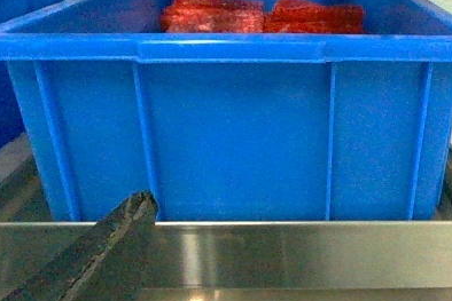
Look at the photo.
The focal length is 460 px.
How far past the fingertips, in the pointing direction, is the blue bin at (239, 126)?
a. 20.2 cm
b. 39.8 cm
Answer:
a. 20.2 cm
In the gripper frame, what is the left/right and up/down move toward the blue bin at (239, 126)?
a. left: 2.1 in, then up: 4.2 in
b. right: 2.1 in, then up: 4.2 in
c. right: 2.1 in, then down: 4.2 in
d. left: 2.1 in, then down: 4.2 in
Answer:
d. left: 2.1 in, then down: 4.2 in
